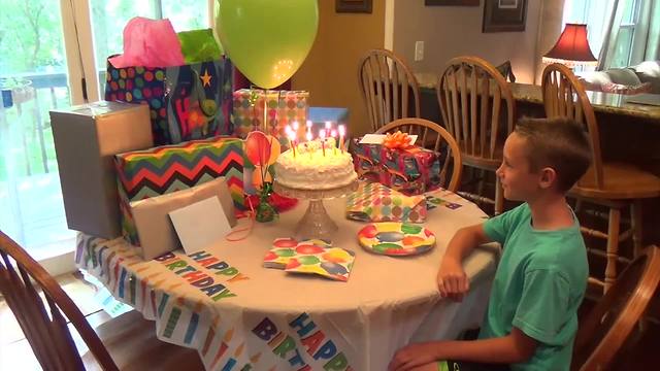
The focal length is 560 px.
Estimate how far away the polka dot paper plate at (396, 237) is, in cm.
144.4
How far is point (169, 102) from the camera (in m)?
1.54
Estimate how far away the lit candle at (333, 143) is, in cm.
149.3
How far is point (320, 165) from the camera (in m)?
1.41
